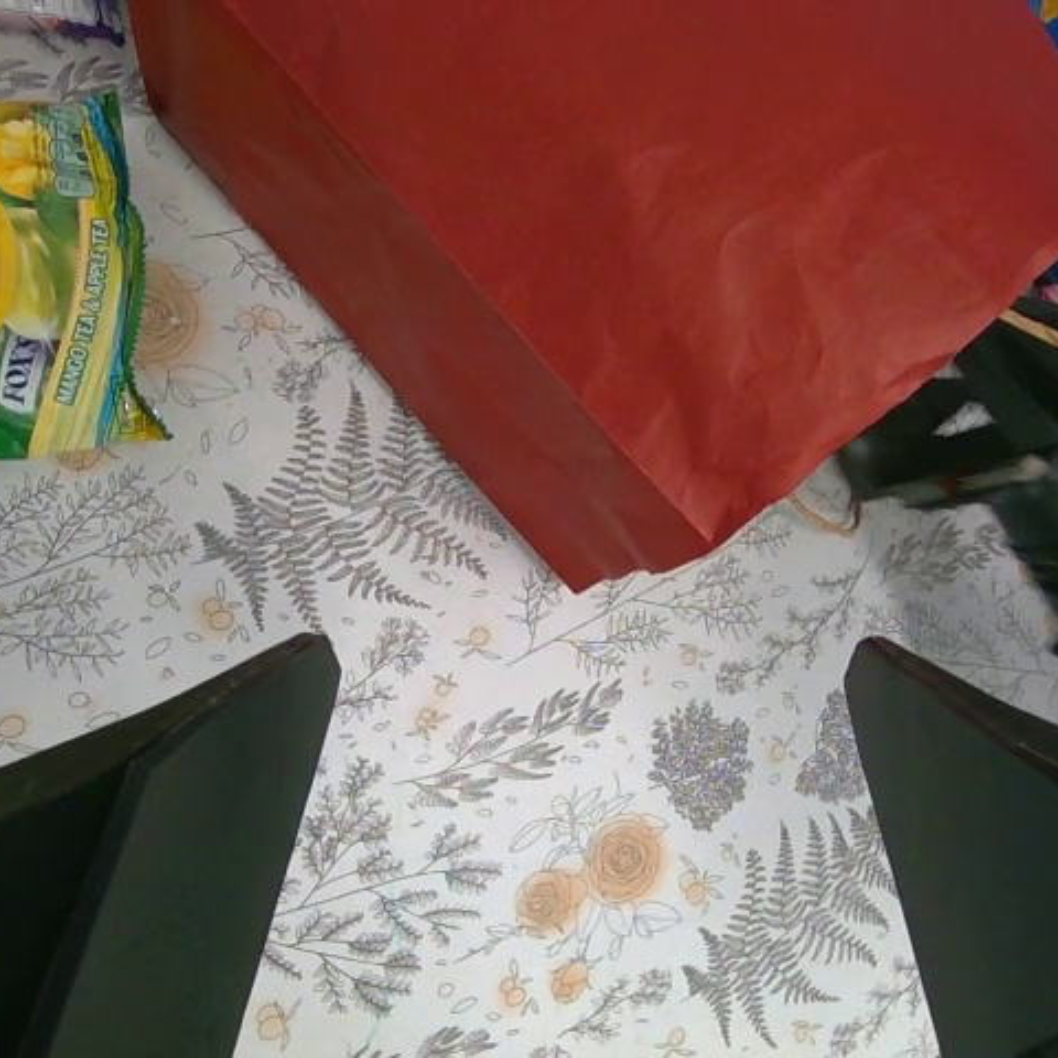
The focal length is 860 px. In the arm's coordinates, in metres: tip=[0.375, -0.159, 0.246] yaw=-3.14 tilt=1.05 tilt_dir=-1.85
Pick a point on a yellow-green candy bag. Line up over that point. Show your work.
Yellow-green candy bag: pixel (9, 276)
Where the gripper would land: (352, 642)
Offset right in the picture ≈ -0.125 m
Offset up in the picture ≈ 0.124 m
Picture right, in the arm's axes = (cos(yaw), sin(yaw)) = (cos(-3.14), sin(-3.14)) = (-1.000, -0.002)
Picture up, in the arm's axes = (-sin(yaw), cos(yaw)) = (0.002, -1.000)
Move = offset right × picture right + offset up × picture up = -0.125 × (-1.000, -0.002) + 0.124 × (0.002, -1.000) = (0.125, -0.124) m
Goal = tip + move = (0.375, -0.159) + (0.125, -0.124) = (0.500, -0.283) m
Length of the move = √(0.125² + (-0.124)²) = 0.176 m
Lined up to begin with (within 0.02 m)? 0.176 ≥ 0.02, so no
